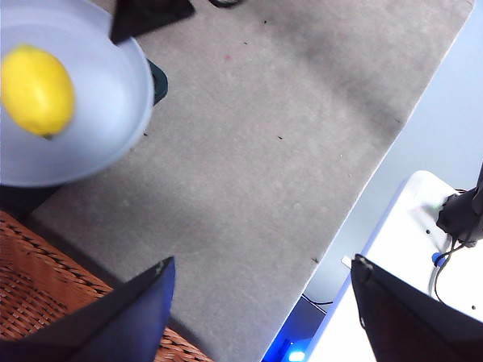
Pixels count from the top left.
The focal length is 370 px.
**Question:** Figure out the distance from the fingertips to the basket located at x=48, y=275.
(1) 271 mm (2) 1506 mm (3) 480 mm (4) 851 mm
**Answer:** 1

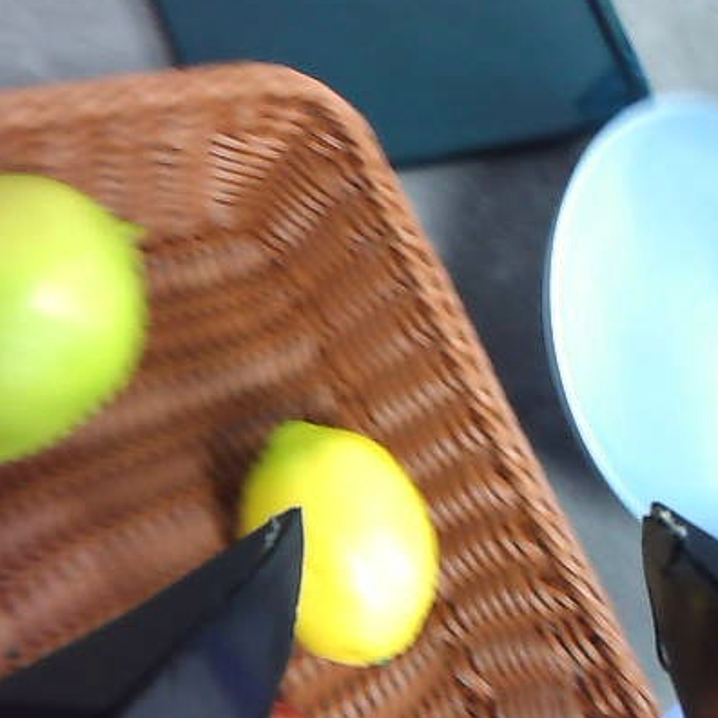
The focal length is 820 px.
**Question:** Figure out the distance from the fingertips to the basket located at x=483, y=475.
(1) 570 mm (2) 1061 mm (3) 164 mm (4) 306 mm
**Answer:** 3

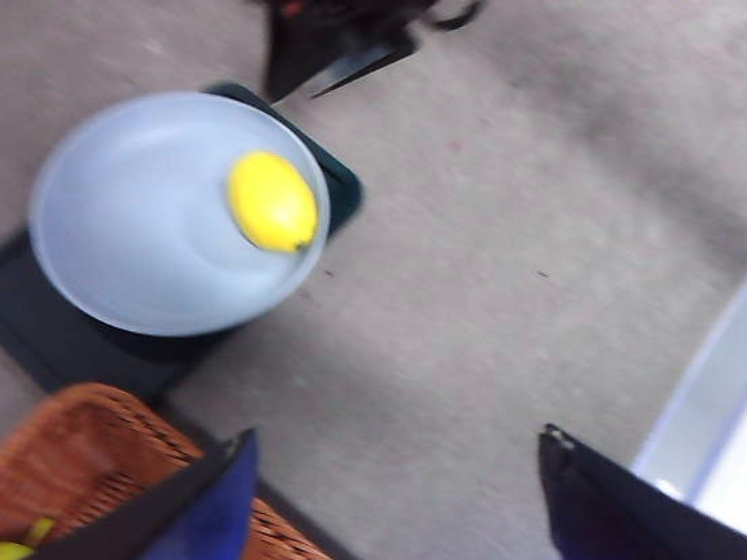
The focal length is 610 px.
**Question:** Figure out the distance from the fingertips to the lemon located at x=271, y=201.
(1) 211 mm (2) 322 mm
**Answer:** 2

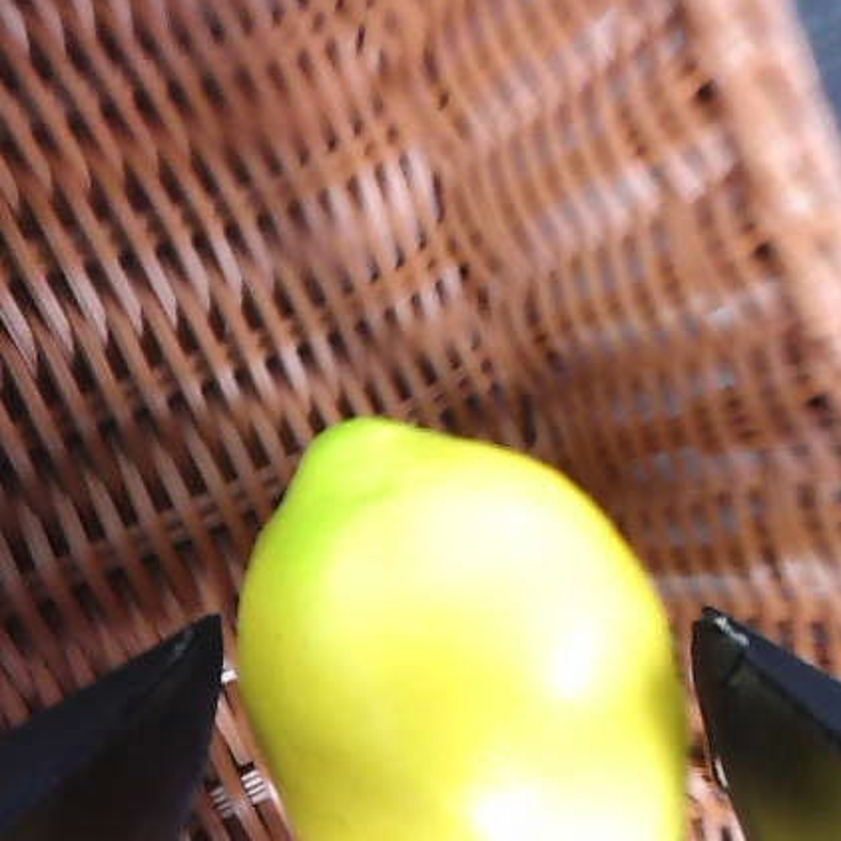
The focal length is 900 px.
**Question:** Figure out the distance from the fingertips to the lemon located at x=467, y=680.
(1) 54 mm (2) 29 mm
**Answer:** 2

